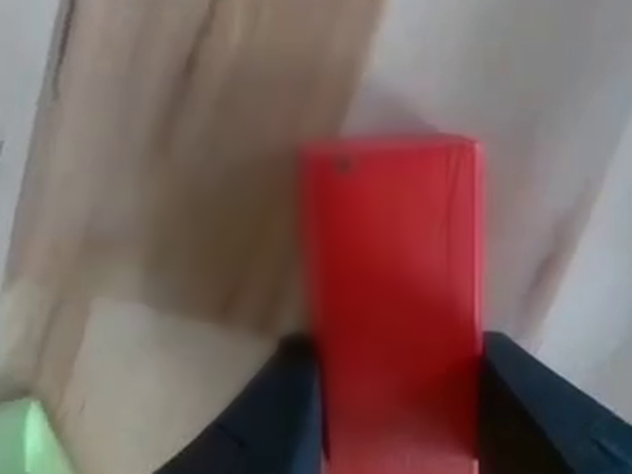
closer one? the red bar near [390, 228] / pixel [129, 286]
The red bar near [390, 228]
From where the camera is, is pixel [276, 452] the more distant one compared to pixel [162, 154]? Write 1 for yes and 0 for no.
0
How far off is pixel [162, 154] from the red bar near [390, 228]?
4.1 cm
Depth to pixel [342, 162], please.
8.6 cm
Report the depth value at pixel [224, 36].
10.3 cm
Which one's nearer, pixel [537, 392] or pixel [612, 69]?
Pixel [537, 392]
